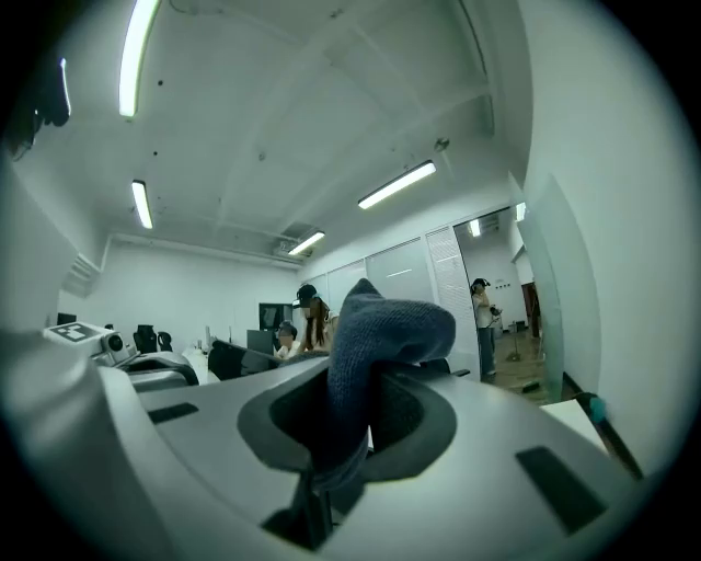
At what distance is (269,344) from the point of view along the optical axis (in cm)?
82.1

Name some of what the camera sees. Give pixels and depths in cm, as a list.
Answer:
- cloth (383, 335): 8.0 cm

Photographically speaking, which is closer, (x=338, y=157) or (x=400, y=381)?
(x=400, y=381)

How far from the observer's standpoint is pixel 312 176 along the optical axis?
2645 millimetres

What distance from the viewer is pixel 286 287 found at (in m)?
4.679

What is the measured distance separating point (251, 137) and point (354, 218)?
2483 millimetres

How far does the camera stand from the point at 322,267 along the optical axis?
13.848 feet

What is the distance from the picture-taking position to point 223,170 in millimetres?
2016

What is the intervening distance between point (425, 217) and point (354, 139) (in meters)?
1.644

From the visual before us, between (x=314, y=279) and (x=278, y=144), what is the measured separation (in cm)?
320.5

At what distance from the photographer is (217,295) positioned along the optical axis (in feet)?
10.663

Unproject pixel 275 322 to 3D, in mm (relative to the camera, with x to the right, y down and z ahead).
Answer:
(-2107, 1359, 4501)

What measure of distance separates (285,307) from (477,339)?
4726mm

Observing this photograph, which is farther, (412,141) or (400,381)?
(412,141)

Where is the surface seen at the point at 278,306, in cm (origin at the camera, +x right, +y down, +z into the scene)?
(-205.5, 90.0, 467.0)

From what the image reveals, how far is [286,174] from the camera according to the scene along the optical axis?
2.482 meters

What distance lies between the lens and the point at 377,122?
1778 millimetres

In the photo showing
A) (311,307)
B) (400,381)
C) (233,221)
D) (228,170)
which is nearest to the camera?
(400,381)
